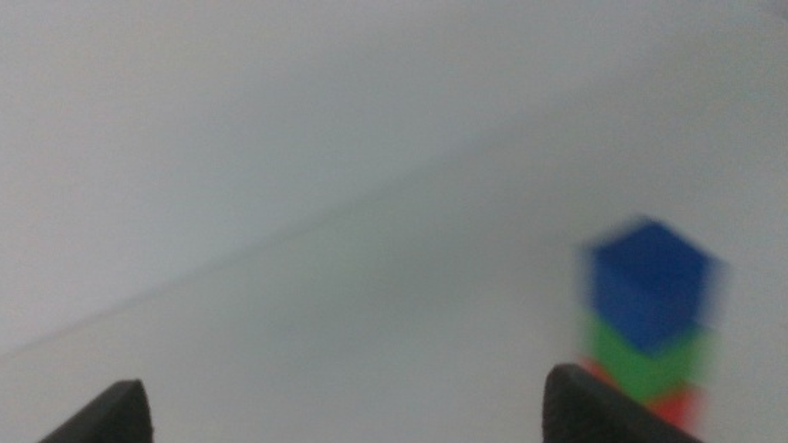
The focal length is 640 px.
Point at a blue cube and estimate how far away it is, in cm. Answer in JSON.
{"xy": [650, 269], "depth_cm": 35.3}
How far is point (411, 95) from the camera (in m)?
0.65
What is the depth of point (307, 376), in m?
0.56
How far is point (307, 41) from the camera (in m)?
0.58
